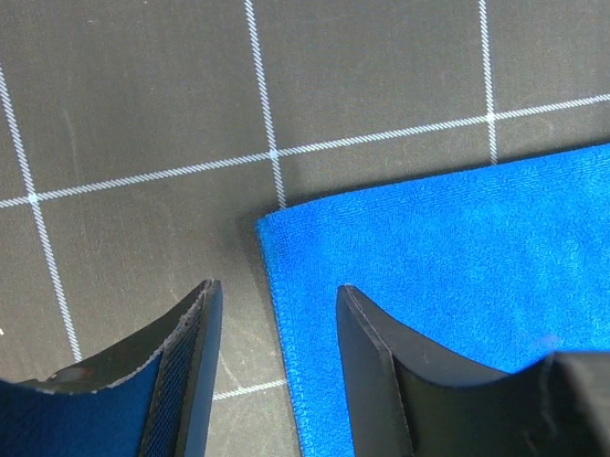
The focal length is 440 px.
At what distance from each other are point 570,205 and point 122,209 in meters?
0.210

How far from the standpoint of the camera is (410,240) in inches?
8.08

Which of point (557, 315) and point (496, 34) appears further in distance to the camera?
point (557, 315)

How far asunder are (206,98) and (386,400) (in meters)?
0.147

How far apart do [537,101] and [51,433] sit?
0.230 meters

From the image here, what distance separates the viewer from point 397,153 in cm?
20.2

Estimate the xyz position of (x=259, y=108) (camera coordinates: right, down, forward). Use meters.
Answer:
(-0.020, -0.052, 0.189)

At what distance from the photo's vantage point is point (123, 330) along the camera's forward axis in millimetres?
193

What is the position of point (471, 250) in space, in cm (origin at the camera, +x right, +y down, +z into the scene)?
(7.9, 1.0, 21.0)

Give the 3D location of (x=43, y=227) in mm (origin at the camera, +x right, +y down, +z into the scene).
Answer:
(-112, 0, 181)

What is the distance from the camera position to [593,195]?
215mm

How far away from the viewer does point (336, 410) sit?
0.212 metres

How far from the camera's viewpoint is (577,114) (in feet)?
0.704

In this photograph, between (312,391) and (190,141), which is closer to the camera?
(190,141)

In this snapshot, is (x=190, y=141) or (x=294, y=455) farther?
(x=294, y=455)

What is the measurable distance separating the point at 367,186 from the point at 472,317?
0.084 metres

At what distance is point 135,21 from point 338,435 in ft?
0.691

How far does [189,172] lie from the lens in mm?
188

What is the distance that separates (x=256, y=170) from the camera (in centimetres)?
19.3

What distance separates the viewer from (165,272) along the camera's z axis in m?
0.193

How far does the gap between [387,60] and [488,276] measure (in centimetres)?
11.3

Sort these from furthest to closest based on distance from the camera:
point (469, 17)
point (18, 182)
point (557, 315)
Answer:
point (557, 315)
point (469, 17)
point (18, 182)

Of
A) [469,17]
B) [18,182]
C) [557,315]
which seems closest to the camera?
[18,182]
